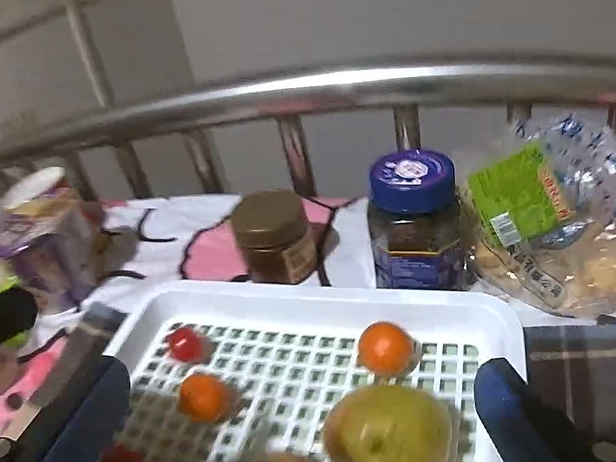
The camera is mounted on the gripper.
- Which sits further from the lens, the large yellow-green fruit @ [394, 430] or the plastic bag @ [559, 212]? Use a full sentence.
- Of the plastic bag @ [559, 212] and the large yellow-green fruit @ [394, 430], the camera is farther from the plastic bag.
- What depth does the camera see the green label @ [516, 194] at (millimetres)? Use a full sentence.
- In this image, the depth of the green label @ [516, 194] is roughly 283 mm.
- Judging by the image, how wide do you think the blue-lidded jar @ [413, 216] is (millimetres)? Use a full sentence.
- A grasp on the blue-lidded jar @ [413, 216] requires a jaw opening of about 67 mm.
